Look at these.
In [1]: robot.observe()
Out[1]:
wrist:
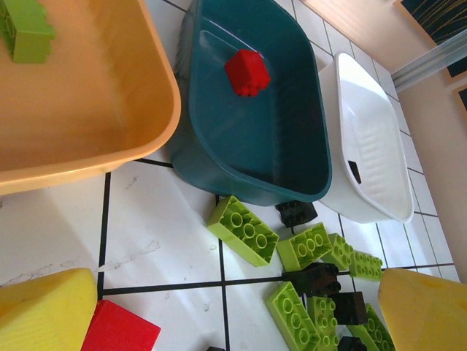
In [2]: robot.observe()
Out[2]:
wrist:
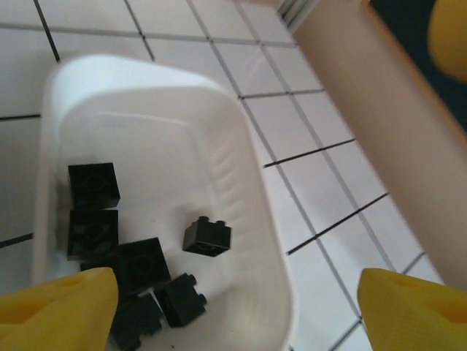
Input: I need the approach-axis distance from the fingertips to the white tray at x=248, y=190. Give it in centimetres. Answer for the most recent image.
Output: 15.9 centimeters
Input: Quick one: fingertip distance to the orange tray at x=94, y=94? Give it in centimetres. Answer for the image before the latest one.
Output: 19.9 centimeters
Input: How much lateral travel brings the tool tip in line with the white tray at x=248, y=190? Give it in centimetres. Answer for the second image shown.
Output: Right by 1.2 centimeters
